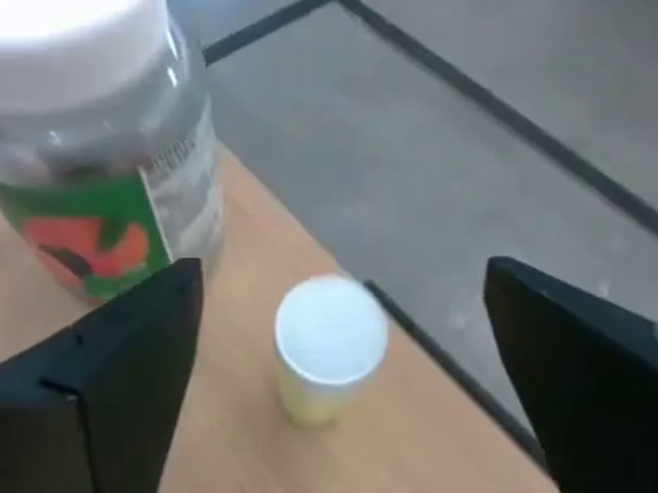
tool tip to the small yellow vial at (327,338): 2 cm.
